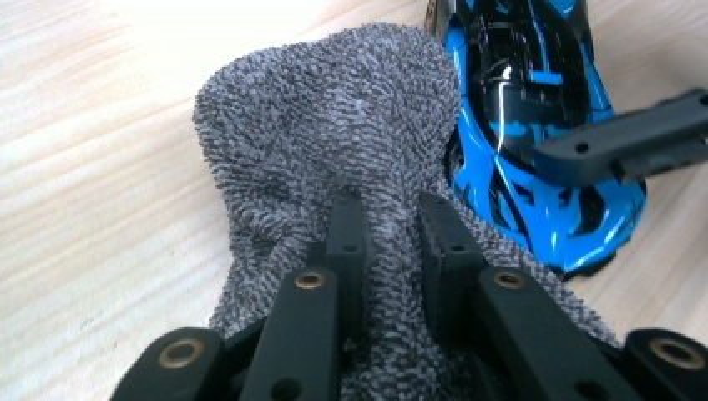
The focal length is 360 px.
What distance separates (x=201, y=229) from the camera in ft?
0.41

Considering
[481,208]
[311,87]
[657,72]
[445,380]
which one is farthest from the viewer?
[657,72]

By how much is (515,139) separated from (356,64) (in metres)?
0.06

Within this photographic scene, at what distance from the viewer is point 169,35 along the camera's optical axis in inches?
6.37

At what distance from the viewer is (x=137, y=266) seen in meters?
0.12

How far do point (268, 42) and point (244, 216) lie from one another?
0.360 ft

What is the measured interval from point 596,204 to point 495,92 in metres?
0.05

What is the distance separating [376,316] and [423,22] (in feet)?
0.52

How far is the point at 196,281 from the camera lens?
117mm

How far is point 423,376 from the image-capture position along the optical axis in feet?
0.23

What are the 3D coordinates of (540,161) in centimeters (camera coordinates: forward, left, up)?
(10.3, -5.3, 1.1)

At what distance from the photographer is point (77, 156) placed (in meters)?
0.13

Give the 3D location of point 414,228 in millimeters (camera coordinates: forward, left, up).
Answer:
(83, -14, -6)

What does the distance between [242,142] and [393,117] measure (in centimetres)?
3.8

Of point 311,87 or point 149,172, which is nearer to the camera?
point 311,87

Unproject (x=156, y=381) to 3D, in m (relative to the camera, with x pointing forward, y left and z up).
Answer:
(0.049, 0.027, -0.025)

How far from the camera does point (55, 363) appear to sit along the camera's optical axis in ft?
0.34

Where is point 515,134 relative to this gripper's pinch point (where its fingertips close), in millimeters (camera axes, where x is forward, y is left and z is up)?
(9, -45, 30)

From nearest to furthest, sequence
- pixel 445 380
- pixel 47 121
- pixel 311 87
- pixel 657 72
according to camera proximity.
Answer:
pixel 445 380 → pixel 311 87 → pixel 47 121 → pixel 657 72

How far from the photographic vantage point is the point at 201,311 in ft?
0.37

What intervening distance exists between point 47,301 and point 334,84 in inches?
4.28

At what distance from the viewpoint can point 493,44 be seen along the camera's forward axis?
5.25 inches

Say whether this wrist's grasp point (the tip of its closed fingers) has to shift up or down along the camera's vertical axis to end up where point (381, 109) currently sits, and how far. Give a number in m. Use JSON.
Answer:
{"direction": "up", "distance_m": 0.030}

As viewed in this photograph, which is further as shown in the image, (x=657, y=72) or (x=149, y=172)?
(x=657, y=72)

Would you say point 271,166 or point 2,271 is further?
point 2,271

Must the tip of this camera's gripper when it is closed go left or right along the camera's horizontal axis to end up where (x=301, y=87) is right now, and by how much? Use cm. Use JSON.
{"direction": "left", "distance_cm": 2.3}

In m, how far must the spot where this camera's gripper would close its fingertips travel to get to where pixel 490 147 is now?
0.04
